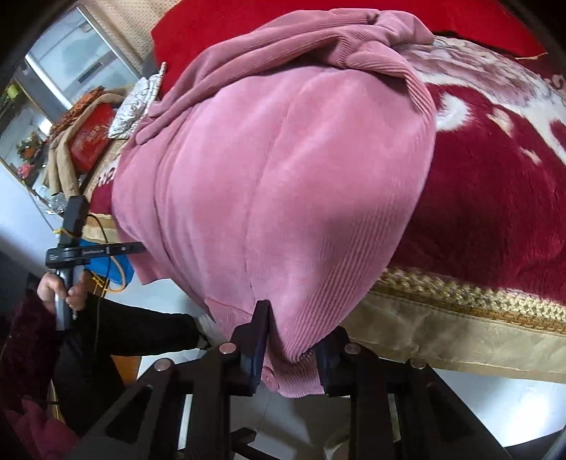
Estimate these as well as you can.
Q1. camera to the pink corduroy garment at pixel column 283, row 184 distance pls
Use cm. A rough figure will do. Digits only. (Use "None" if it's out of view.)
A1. 10

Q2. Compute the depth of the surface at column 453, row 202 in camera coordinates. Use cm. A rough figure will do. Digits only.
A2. 7

